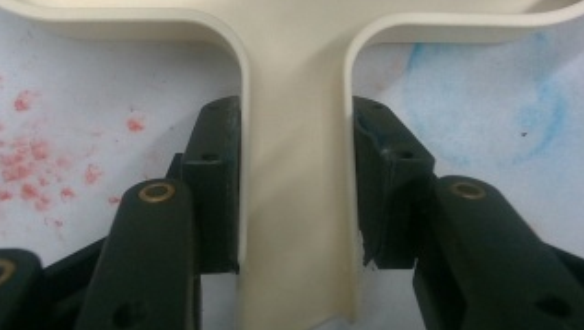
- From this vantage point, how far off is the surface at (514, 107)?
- It's roughly 11.6 centimetres from the lens.
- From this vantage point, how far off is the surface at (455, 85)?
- It's roughly 11.6 centimetres from the lens.
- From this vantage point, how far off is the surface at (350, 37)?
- It's roughly 10.7 centimetres from the lens.
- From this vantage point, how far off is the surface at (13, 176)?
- It's roughly 10.6 centimetres from the lens.
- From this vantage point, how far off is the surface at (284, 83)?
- It's roughly 10.5 centimetres from the lens.
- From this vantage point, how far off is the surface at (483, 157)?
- It's roughly 11.4 centimetres from the lens.
